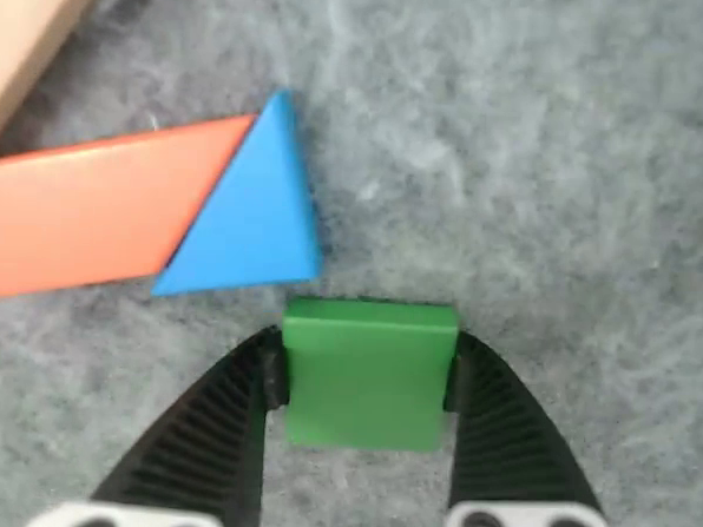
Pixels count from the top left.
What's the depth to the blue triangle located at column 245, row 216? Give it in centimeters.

Maybe 10 centimeters.

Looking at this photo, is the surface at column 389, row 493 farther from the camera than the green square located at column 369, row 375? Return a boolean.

True

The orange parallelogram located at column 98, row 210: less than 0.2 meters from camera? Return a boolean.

True

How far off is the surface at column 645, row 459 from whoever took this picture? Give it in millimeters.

It's about 133 millimeters away.

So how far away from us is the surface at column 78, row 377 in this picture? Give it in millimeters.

The depth is 124 millimeters.

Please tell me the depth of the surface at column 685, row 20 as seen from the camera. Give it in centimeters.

Roughly 9 centimeters.

